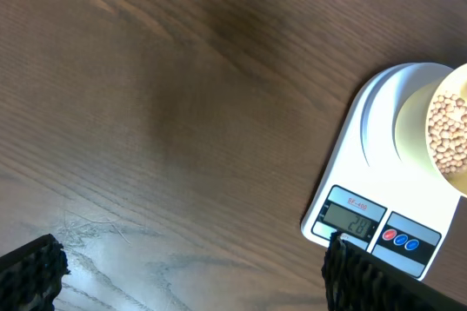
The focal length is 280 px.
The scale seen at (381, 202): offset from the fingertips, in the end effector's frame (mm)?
You'd move 190 millimetres to the right, 97 millimetres down and 168 millimetres forward.
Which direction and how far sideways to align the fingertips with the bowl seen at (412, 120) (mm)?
Approximately 189 millimetres to the right.
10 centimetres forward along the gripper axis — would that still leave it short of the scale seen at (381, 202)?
yep
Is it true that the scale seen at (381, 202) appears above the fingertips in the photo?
Yep.
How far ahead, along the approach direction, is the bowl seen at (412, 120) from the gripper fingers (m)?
Estimated 0.164 metres.
